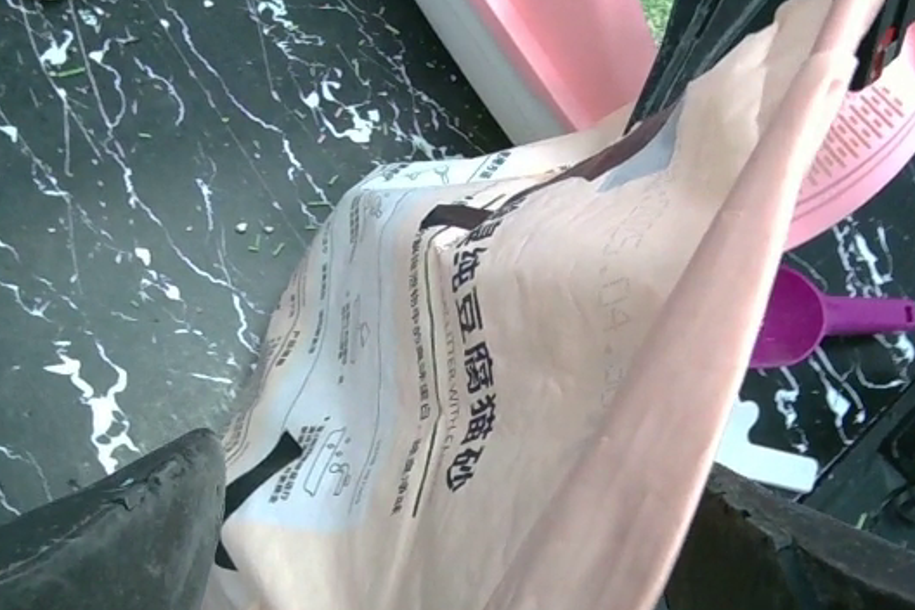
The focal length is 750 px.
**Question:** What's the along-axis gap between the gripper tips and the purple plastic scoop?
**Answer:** Around 212 mm

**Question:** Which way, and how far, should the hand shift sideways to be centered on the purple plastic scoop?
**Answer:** 214 mm to the right

